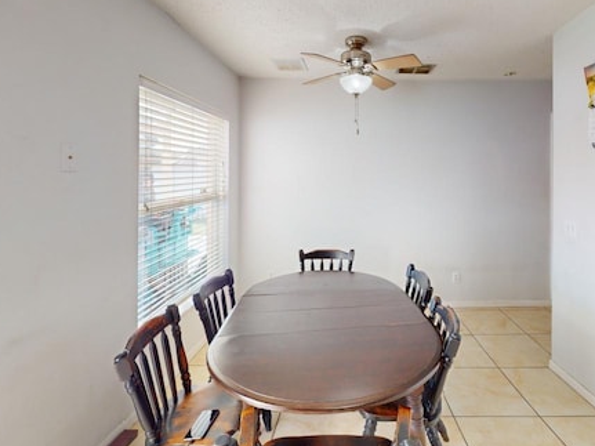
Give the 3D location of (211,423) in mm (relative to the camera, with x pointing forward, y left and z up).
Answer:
(1703, 339, -827)

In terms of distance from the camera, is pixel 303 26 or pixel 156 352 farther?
pixel 303 26

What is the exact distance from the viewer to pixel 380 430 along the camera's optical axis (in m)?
2.30

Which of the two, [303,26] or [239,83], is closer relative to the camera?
[303,26]

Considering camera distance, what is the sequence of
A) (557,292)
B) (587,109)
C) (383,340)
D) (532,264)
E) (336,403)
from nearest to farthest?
(336,403)
(383,340)
(587,109)
(557,292)
(532,264)

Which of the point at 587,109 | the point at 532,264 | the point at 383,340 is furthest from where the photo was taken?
the point at 532,264

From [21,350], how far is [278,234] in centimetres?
298

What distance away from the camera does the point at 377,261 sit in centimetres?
444

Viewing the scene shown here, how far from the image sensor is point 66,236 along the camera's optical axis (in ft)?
6.51

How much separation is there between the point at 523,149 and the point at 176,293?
3.91 metres

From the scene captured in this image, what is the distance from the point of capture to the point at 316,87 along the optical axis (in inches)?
172

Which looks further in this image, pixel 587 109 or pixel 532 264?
pixel 532 264

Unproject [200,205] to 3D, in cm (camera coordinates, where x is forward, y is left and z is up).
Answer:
(371, 85, 17)

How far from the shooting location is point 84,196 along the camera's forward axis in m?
2.09

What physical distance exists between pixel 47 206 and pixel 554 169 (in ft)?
10.3

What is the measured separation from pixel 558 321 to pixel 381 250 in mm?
2038

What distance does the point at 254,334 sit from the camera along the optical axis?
182 centimetres

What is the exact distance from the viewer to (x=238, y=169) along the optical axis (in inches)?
178

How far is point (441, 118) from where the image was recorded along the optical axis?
4.24 meters

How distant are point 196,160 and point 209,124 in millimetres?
482

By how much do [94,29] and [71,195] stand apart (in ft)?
2.80

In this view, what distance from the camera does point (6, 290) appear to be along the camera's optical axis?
5.51 feet

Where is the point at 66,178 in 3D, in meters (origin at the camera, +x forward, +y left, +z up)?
(1.97, 1.04, 0.21)
